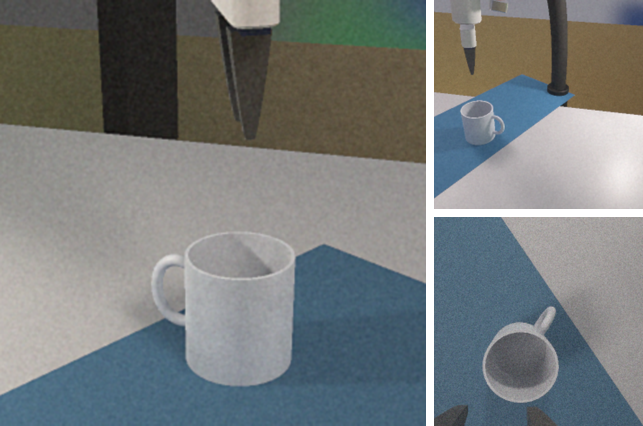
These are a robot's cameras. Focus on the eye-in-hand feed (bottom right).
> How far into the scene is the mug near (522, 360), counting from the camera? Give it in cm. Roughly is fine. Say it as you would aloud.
Thirty-six centimetres
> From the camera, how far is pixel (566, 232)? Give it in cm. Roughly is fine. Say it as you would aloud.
Thirty-six centimetres
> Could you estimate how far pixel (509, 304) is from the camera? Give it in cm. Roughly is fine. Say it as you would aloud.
Thirty-six centimetres
